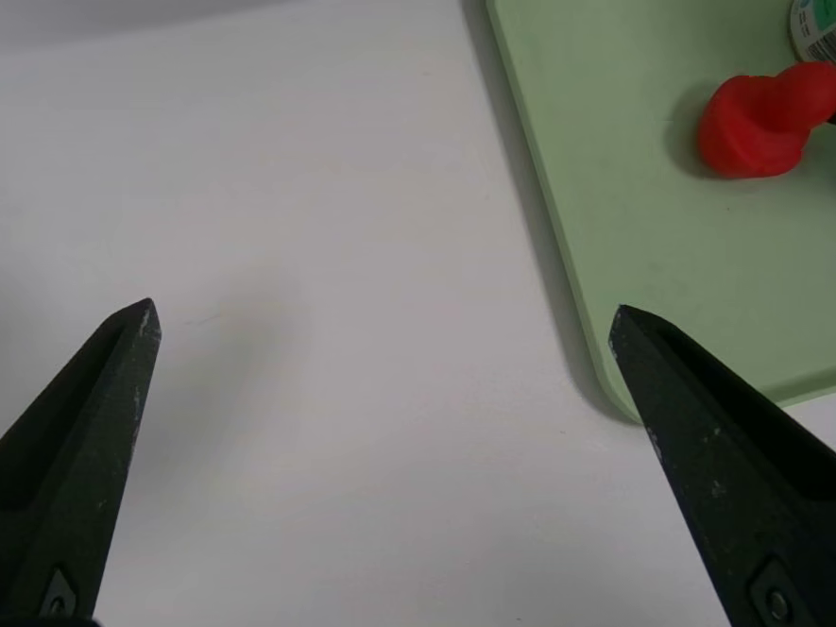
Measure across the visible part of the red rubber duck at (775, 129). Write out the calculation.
True span ≈ 4.1 cm
Opposite edges: (764, 76), (784, 173)
Apparent span = √((784 − 764)² + (173 − 76)²) = 99 px
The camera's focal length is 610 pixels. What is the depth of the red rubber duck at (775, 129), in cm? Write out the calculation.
Depth = focal length × true span / apparent span = 610 × 4.1 / 99 = 25.3 cm
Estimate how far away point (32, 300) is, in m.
0.240
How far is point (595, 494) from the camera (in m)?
0.249
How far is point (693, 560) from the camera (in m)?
0.249
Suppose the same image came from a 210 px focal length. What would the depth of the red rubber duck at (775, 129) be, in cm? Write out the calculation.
Depth = focal length × true span / apparent span = 210 × 4.1 / 99 = 8.7 cm
